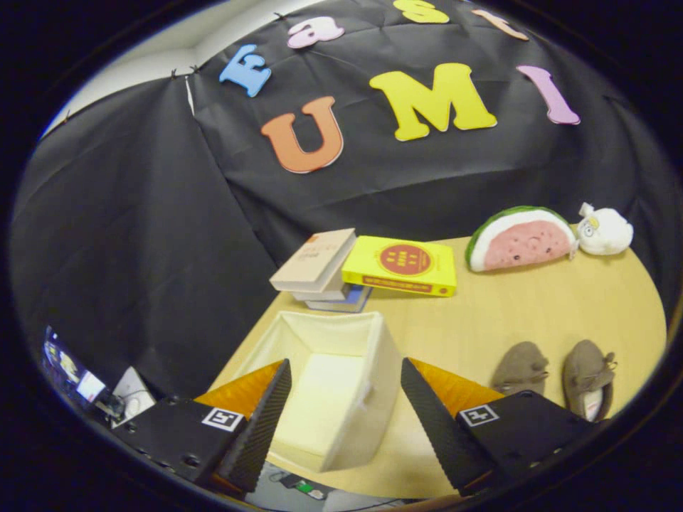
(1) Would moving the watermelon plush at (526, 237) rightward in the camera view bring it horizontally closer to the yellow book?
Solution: no
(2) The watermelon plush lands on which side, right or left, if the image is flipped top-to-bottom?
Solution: right
